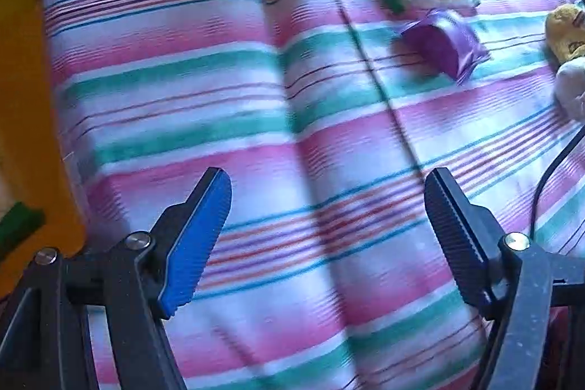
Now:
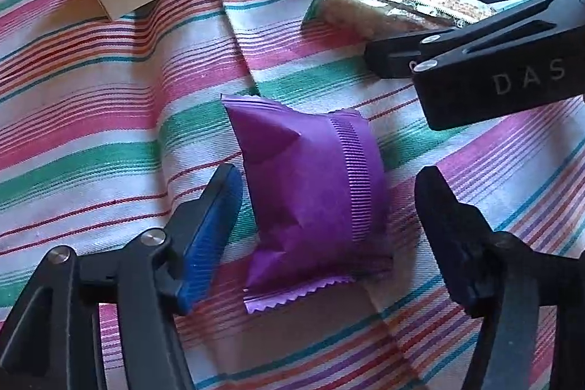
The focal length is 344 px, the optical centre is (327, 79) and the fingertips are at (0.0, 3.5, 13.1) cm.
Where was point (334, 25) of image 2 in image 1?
[392, 8]
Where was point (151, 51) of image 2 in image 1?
out of view
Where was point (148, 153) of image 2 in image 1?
[278, 60]
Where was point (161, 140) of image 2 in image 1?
[291, 53]
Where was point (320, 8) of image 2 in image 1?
out of view
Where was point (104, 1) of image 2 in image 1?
out of view
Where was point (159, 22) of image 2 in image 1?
out of view
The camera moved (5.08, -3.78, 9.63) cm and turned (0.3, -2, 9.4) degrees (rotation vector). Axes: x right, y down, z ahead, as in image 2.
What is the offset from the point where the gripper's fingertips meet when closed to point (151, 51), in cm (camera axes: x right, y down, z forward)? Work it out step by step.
Same point in image 1: out of view, so can't triangulate
Depth ≈ 15.5 cm
Right of the camera ≈ -8.8 cm
Down from the camera ≈ -1.4 cm
From the fingertips = (right, down, depth) − fingertips = (-8.8, -1.4, 15.5) − (0.0, 3.5, 13.1) = (-8.8, -4.9, 2.4) cm
If I closed now, would that point be between the fingertips? no
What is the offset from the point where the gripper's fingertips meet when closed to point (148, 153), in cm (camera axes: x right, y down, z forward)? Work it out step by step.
Same point in image 1: (278, 60)
Lens distortion: too large to triangulate
Depth ≈ 12.9 cm
Right of the camera ≈ -7.6 cm
Down from the camera ≈ 3.1 cm
From the fingertips = (right, down, depth) − fingertips = (-7.6, 3.1, 12.9) − (0.0, 3.5, 13.1) = (-7.6, -0.4, -0.2) cm
If I closed now, would that point be between the fingertips? no
